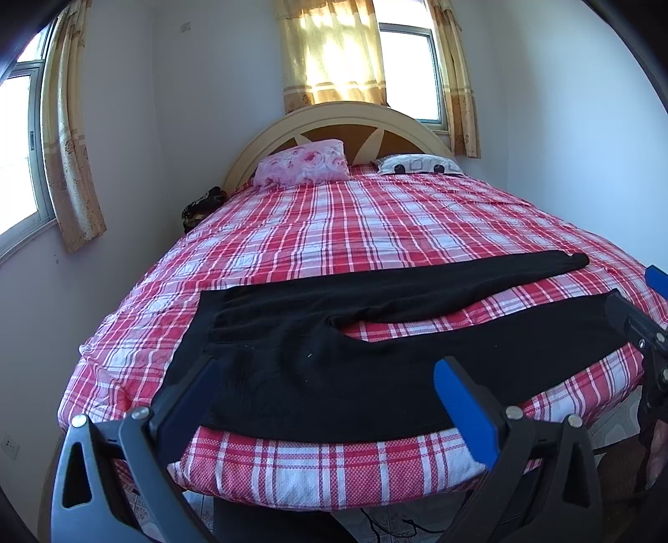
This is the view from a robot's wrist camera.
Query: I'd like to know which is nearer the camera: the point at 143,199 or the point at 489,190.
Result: point at 489,190
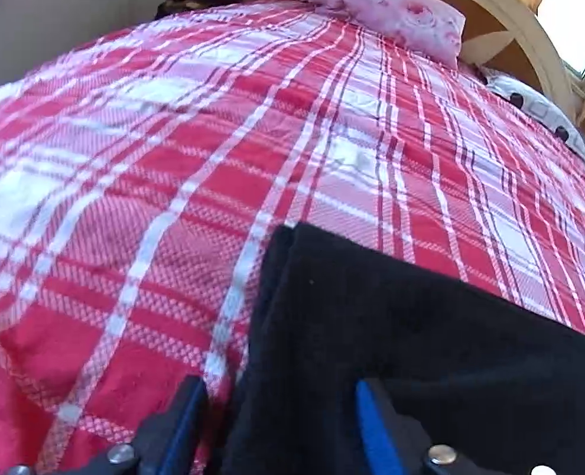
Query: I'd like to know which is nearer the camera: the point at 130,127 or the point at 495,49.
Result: point at 130,127
